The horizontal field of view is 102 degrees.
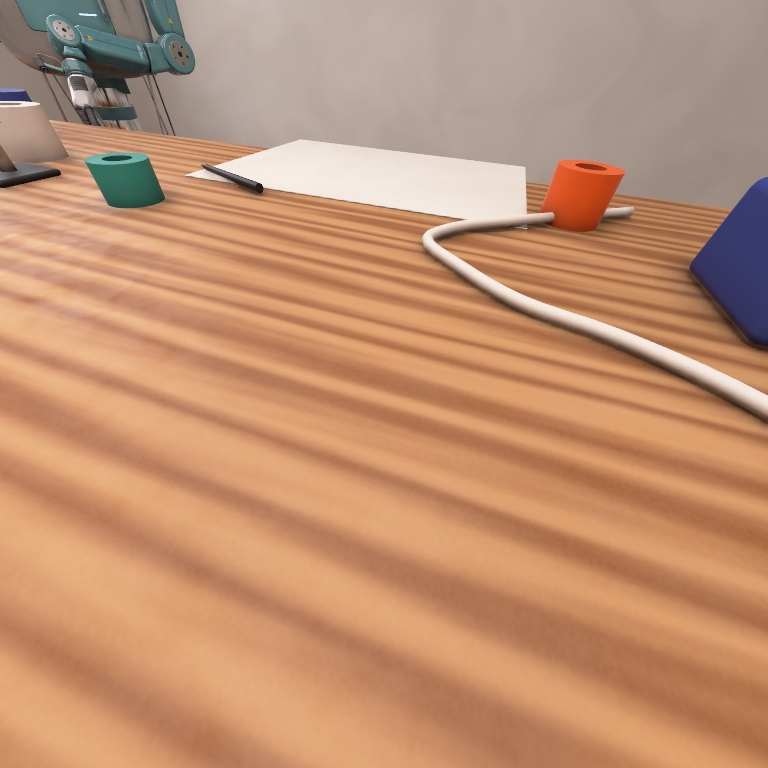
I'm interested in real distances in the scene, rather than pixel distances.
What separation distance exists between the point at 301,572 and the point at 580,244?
489mm

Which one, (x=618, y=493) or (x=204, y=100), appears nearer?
(x=618, y=493)

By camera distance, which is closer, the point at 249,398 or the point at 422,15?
the point at 249,398

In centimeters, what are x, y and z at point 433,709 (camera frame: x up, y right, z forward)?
(-11.5, 1.7, 10.9)

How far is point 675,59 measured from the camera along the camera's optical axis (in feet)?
4.21

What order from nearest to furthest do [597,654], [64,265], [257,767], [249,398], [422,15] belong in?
[257,767] → [597,654] → [249,398] → [64,265] → [422,15]

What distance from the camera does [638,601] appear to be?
0.439 feet

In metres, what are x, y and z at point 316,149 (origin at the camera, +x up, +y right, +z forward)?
(0.562, -0.162, 0.738)

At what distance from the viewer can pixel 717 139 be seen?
139.8 cm

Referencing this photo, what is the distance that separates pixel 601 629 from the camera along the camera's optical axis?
0.13 meters

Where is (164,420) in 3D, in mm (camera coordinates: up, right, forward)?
(-22, -133, 187)

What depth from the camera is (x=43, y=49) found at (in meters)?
0.86

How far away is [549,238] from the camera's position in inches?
16.63

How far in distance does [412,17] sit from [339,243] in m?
1.86

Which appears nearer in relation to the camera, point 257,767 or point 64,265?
point 257,767

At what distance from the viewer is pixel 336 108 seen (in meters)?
1.74

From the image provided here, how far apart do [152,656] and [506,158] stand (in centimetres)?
217.2

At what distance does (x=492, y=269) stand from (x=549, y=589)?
31.0 centimetres

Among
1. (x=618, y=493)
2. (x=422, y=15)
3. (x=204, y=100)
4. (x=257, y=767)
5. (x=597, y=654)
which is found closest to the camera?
(x=257, y=767)

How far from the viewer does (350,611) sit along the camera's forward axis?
12.7 centimetres

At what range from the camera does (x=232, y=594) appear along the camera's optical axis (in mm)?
129

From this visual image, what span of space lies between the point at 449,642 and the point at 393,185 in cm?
63.2

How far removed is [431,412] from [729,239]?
14.85 inches
